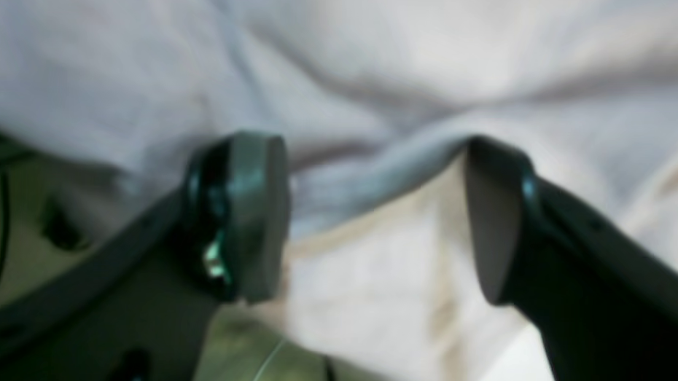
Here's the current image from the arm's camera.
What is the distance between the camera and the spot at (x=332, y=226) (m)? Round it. That's 0.13 meters.
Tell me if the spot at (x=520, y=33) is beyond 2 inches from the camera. Yes.
